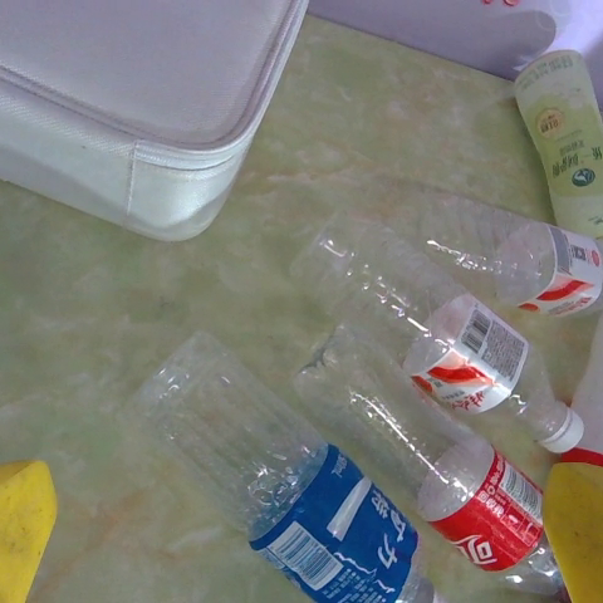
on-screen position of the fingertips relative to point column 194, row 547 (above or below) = above
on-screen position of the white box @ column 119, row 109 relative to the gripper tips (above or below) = above
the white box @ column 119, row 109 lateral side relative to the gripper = left
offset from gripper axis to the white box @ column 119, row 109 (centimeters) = left: 9.0 and up: 3.7
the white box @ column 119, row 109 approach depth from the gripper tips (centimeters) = 18.7
